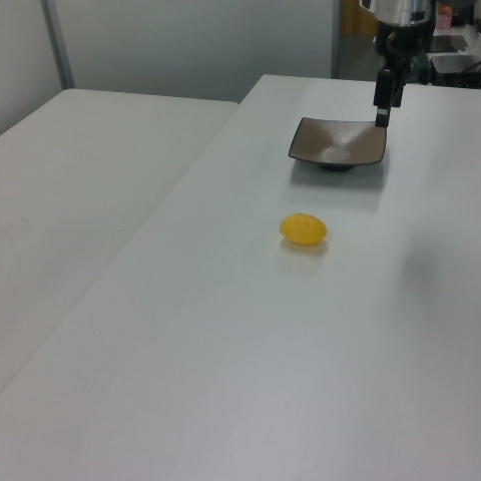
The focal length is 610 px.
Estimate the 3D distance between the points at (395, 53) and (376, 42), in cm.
4.1
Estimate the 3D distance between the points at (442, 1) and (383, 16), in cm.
12.8
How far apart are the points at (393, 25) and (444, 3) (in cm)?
12.6
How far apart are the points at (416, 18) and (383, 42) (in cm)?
6.3
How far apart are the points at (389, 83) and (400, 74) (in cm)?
4.8
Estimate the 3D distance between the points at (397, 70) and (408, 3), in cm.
10.9
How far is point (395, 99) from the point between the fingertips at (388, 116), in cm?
4.6
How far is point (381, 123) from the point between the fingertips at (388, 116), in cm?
5.7
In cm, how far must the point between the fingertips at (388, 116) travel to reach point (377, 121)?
5.8
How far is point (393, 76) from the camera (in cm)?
97.3
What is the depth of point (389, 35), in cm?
97.0
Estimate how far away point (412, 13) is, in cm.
93.6
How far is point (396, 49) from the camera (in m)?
0.977
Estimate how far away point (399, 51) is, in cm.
97.7
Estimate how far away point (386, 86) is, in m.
0.985
